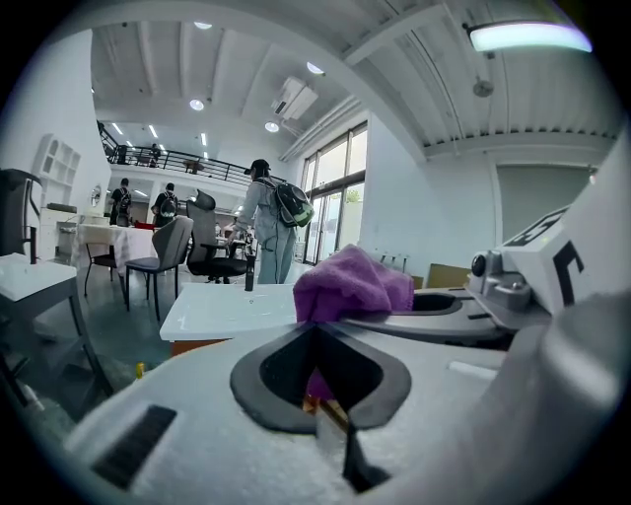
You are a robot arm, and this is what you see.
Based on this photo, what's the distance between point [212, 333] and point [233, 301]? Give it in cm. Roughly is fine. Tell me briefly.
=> The segment joining point [212, 333] and point [233, 301] has a length of 24 cm.
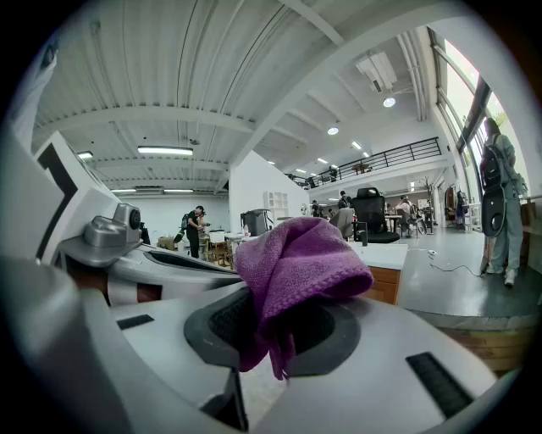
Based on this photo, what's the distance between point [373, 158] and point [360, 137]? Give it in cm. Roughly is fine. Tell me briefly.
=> The segment joining point [373, 158] and point [360, 137] has a length of 115 cm.
